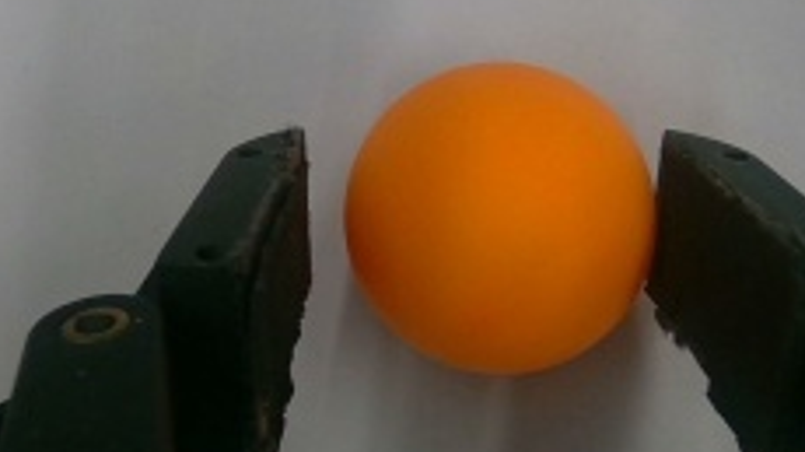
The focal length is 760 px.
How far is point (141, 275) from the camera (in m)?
0.132
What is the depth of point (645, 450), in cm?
11.7
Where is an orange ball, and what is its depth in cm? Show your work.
Position in the image: (502, 187)
Endpoints: (498, 64), (498, 373)
Size in pixels = 373 - 64 = 309 px
Actual size ~ 3.7 cm
Distance from the camera = focal length * actual size / size in pixels = 760 * 3.7 / 309 = 9.1 cm
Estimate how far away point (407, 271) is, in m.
0.082
